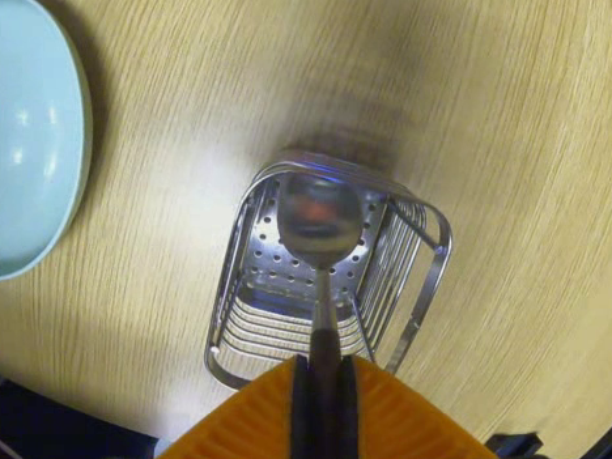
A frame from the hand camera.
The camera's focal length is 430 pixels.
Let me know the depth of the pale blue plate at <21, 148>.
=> roughly 22.3cm
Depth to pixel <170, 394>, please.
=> roughly 28.6cm
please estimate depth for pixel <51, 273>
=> roughly 25.5cm
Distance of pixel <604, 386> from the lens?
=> roughly 29.5cm
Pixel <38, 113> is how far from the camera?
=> roughly 21.6cm
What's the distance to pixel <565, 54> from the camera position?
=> roughly 21.1cm
